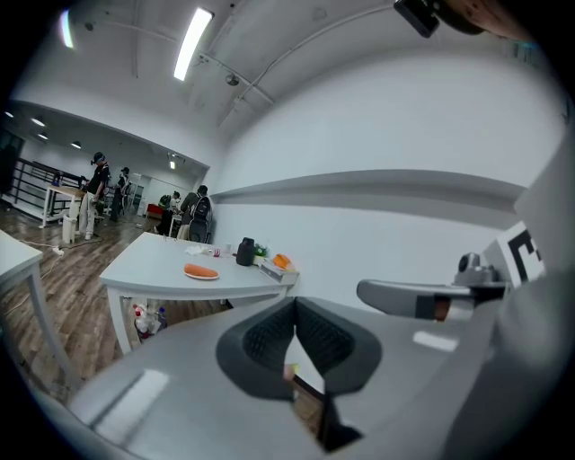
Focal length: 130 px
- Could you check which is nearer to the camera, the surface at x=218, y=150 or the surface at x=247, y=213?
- The surface at x=247, y=213 is nearer the lens.
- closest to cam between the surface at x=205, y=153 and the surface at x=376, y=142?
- That's the surface at x=376, y=142.
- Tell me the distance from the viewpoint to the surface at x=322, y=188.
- I'd estimate 93.7 cm.
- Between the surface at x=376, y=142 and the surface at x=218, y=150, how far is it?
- Somewhere around 321.1 cm.
